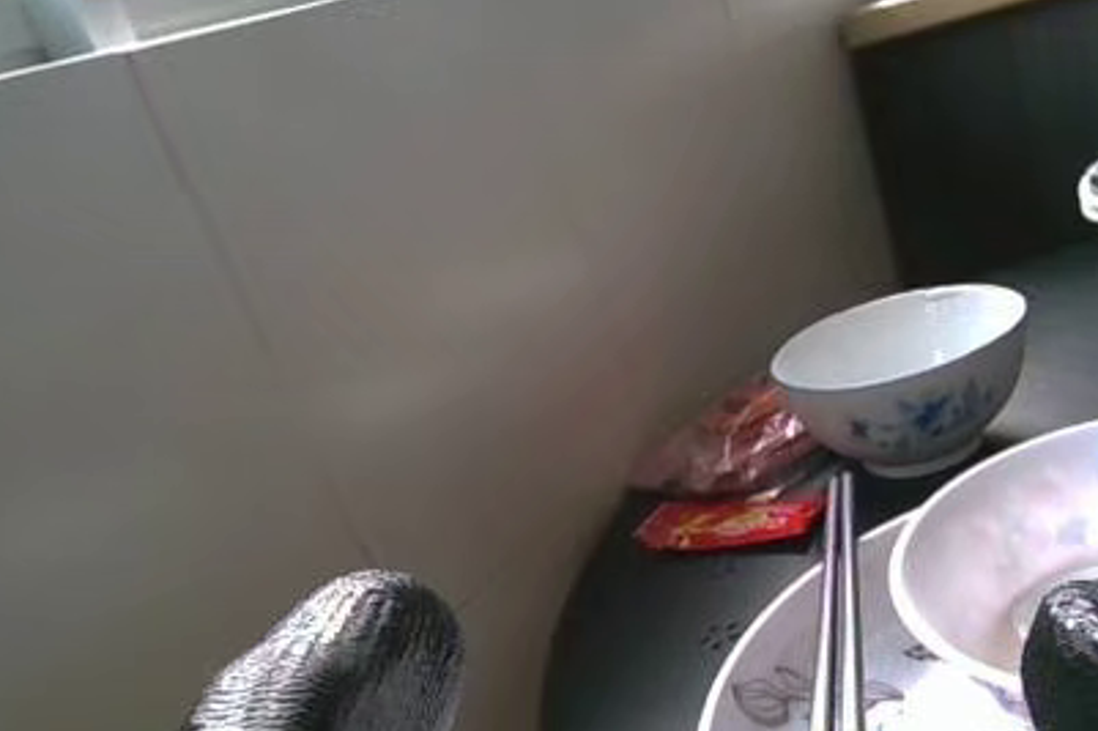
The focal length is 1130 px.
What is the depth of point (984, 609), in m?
0.325
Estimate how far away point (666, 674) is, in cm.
41.6
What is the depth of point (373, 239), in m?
0.450
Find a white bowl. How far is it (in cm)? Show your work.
Pixel: (877, 390)
Edges: (800, 417), (1022, 350)
Apparent span = √((1022 - 800)² + (417 - 350)²) = 232 px
True span ≈ 9.4 cm
Depth = focal length × true span / apparent span = 1130 × 9.4 / 232 = 45.8 cm
